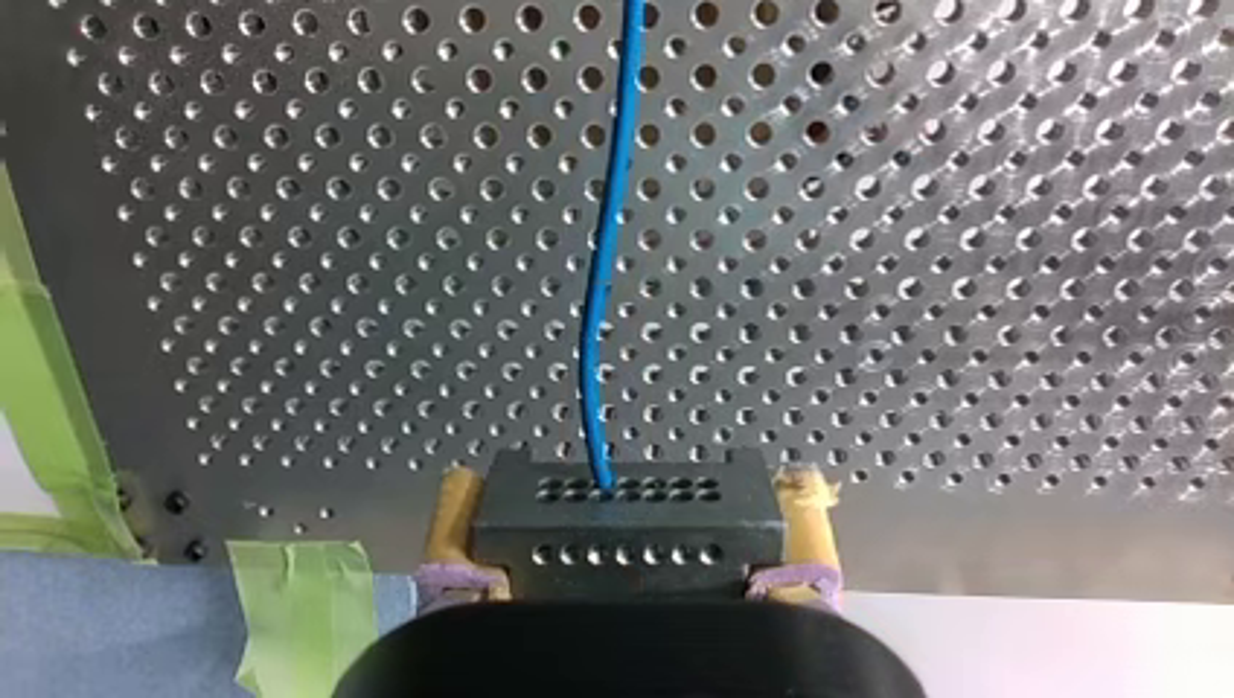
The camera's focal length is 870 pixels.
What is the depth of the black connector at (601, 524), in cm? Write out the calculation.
Real size ≈ 4.2 cm
Endpoints: (472, 526), (778, 522)
Size in pixels = sqrt((778 - 472)^2 + (526 - 522)^2) = 306 px
Distance = focal length * real size / size in pixels = 870 * 4.2 / 306 = 11.9 cm
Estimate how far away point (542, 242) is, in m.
0.34
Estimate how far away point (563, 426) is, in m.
0.38
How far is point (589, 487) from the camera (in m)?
0.13
